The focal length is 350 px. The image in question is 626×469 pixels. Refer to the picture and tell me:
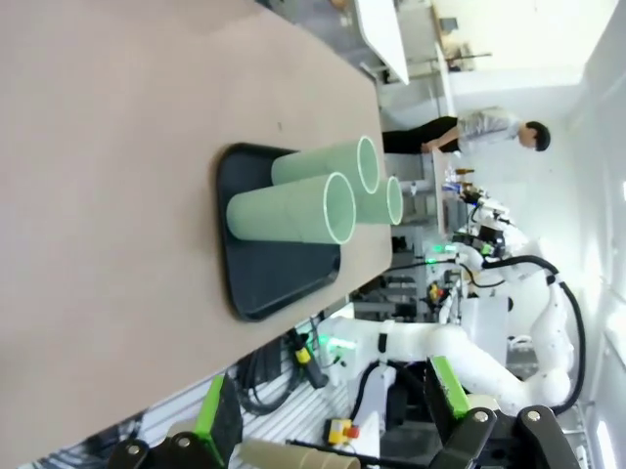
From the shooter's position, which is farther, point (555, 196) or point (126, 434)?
point (555, 196)

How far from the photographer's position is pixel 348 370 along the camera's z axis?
1004 millimetres

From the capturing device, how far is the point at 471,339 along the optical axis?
2.23 metres

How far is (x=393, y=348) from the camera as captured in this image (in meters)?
0.93

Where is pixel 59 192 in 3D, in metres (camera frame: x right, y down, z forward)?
(-0.239, -0.045, 0.276)

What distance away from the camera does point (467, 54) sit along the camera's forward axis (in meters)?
4.20

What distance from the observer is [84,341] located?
292mm

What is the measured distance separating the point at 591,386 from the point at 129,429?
4820 mm

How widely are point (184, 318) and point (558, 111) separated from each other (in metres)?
4.91

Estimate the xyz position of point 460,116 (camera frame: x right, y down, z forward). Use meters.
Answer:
(1.069, -0.895, 2.323)

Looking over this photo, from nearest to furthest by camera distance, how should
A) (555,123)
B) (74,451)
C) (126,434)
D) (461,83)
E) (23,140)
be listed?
(23,140), (74,451), (126,434), (461,83), (555,123)

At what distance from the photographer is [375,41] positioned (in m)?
1.18

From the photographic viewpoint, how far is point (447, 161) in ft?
8.15

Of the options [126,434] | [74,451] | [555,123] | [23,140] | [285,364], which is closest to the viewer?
[23,140]

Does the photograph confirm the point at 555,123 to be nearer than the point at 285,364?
No

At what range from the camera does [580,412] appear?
10.092 ft

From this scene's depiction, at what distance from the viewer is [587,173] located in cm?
340.7

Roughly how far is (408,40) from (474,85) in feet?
3.19

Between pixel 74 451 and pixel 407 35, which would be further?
pixel 407 35

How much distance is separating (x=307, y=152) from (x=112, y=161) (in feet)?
0.98

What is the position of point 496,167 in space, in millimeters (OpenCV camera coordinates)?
(2606, -1033, 4521)

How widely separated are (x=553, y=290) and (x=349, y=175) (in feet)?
2.34

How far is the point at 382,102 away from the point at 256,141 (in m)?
3.81
